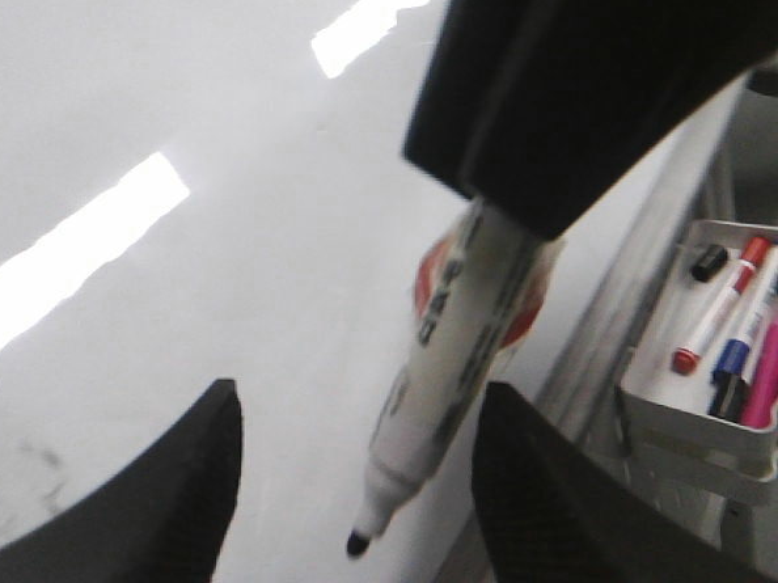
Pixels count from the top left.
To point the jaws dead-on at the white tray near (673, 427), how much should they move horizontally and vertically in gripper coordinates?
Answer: Right by 0.195 m, then down by 0.173 m
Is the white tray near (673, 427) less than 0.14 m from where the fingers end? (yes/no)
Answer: No
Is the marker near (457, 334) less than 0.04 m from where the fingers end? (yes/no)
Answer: Yes
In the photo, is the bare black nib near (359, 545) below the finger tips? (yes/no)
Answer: Yes
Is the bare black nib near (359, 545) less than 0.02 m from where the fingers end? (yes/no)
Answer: No
